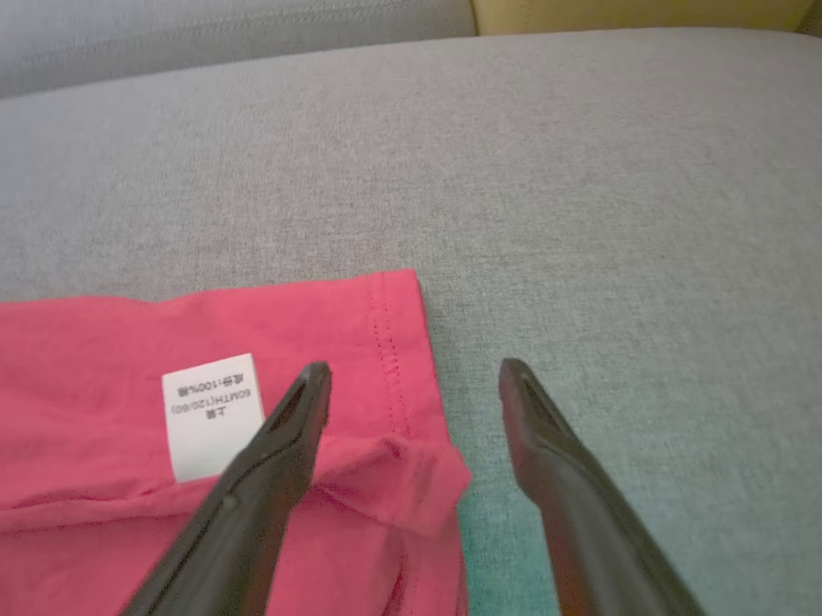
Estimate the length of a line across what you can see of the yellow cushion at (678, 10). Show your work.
Actual size ≈ 27.6 cm
Endpoints: (473, 10), (809, 10)
Apparent size = 809 - 473 = 336 px
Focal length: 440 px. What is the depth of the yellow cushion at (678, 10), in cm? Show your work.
Depth = focal length × actual size / apparent size = 440 × 27.6 / 336 = 36.1 cm
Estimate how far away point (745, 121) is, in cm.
22.8
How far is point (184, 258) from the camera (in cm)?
20.0
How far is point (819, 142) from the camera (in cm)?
21.5
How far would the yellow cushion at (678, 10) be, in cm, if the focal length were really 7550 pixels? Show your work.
Depth = focal length × actual size / apparent size = 7550 × 27.6 / 336 = 620.2 cm
